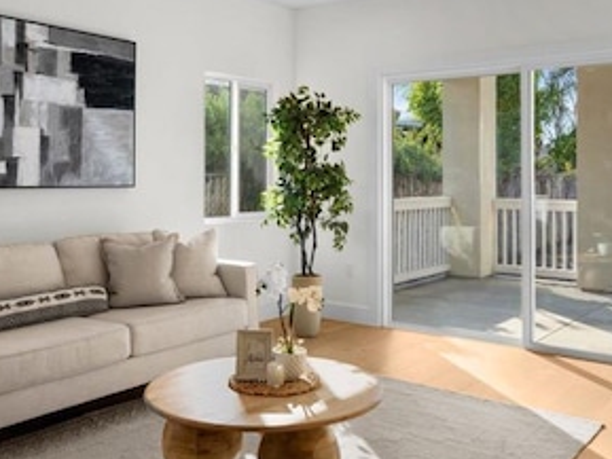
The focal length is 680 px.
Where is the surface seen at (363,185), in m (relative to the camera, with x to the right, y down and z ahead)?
(0.50, -0.39, 5.86)

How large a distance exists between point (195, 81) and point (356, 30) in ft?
4.98

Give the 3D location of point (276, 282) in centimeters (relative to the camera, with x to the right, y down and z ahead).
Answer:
(-12, 22, 290)

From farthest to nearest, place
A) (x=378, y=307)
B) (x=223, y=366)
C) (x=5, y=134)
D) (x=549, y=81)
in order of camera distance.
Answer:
(x=378, y=307), (x=549, y=81), (x=5, y=134), (x=223, y=366)

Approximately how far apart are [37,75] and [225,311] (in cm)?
186

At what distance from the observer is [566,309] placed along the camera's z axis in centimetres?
491

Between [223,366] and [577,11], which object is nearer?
[223,366]

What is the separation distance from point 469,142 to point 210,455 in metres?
3.48

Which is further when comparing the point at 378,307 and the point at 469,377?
the point at 378,307

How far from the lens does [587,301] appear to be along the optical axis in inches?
190

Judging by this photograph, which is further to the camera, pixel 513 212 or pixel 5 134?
pixel 513 212

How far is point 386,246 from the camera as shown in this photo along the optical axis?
582 centimetres

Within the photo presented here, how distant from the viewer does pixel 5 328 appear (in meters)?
3.40

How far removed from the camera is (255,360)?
2742 millimetres

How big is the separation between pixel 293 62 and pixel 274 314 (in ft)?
7.56

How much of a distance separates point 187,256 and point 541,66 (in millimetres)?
2884

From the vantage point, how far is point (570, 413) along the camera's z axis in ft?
12.0

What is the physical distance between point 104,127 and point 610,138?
349cm

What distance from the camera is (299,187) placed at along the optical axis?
531 centimetres

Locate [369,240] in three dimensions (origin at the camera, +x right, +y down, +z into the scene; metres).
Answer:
(0.55, 0.08, 5.86)

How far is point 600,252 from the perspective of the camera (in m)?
4.76

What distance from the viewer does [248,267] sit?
4.46 meters

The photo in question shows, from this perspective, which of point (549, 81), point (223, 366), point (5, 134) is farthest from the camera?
point (549, 81)
